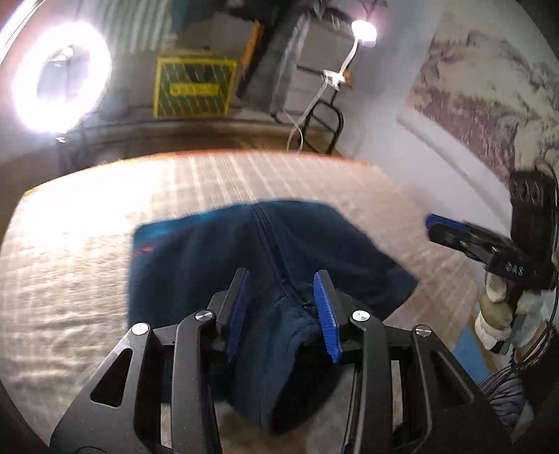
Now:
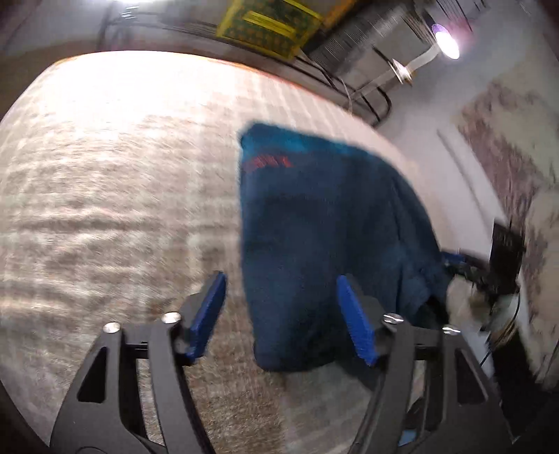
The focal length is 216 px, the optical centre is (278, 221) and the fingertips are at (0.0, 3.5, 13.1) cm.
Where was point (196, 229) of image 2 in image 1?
[124, 317]
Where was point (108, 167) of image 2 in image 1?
[73, 285]
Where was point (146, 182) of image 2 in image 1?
[94, 291]
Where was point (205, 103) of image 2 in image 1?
[127, 213]
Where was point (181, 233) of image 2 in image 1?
[117, 322]
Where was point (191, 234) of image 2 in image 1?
[123, 321]
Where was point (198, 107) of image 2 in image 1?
[122, 218]
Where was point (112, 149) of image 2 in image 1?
[72, 271]
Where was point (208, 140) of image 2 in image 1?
[128, 247]
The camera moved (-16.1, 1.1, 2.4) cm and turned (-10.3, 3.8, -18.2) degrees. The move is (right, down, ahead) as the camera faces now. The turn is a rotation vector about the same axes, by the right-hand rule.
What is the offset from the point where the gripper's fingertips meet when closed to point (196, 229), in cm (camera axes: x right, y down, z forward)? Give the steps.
In image 1: (124, 317)
Lens distortion: too large to triangulate
Depth by eye ≈ 18.0 cm
Right of the camera ≈ -7.3 cm
Down from the camera ≈ 0.7 cm
From the fingertips = (right, down, depth) − fingertips = (-7.3, 0.7, 18.0) − (0.0, 3.5, 13.1) = (-7.3, -2.8, 4.9) cm
Between the fingers? no
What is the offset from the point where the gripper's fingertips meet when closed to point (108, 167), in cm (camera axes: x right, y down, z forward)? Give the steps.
In image 1: (73, 285)
Lens distortion: too large to triangulate
Depth by eye ≈ 15.7 cm
Right of the camera ≈ -16.6 cm
Down from the camera ≈ -5.2 cm
From the fingertips = (right, down, depth) − fingertips = (-16.6, -5.2, 15.7) − (0.0, 3.5, 13.1) = (-16.6, -8.7, 2.6) cm
Between the fingers? no
